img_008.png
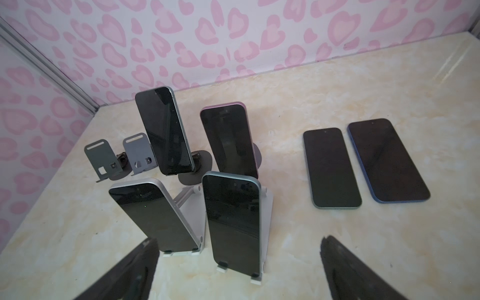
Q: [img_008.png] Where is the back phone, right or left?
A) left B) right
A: B)
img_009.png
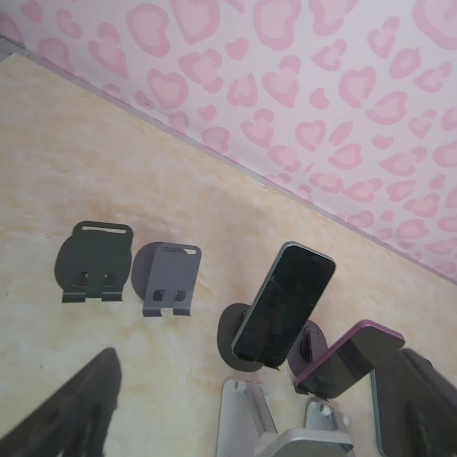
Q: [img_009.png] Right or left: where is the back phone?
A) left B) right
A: B)
